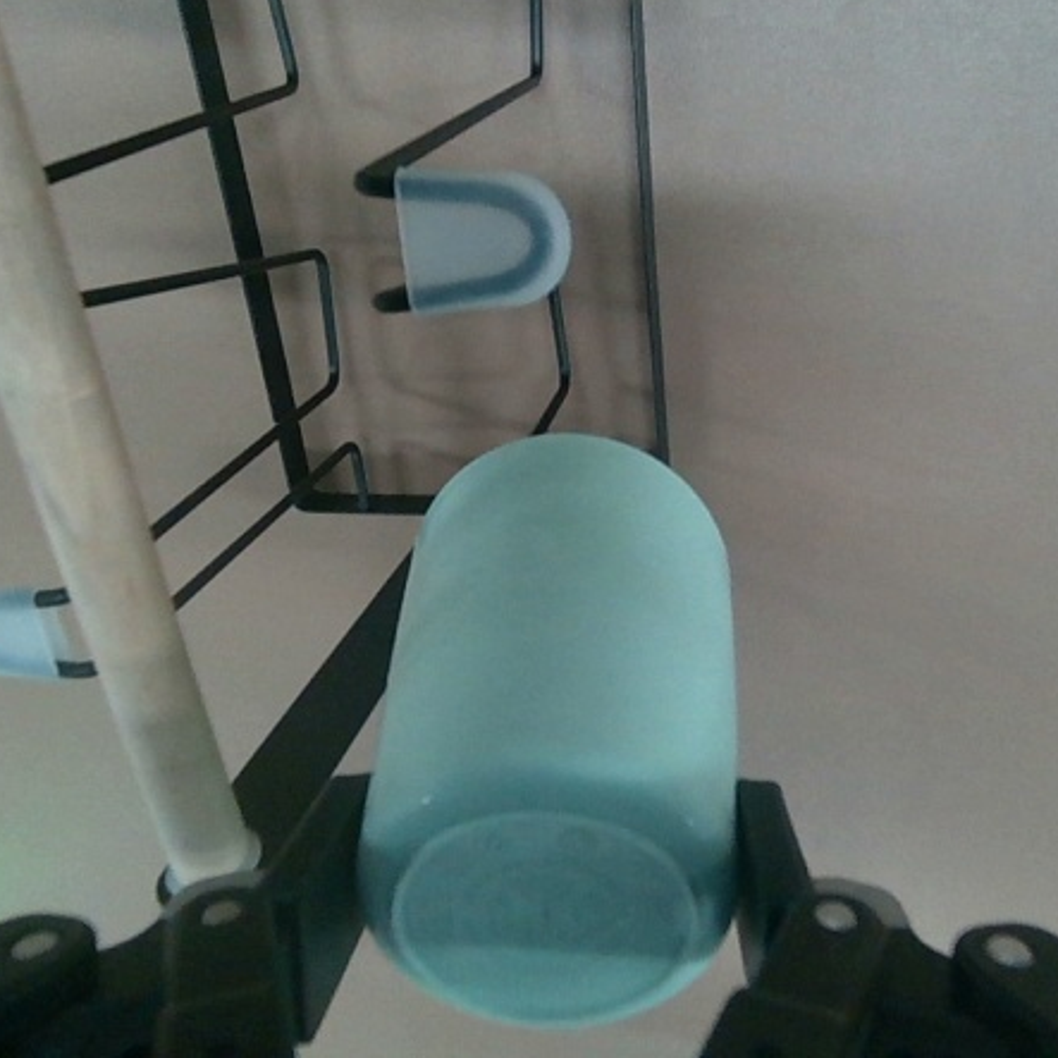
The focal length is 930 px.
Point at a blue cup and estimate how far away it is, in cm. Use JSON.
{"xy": [550, 801], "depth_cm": 12.6}
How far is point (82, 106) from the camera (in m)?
0.284
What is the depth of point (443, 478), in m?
0.322
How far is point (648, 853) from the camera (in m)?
0.128
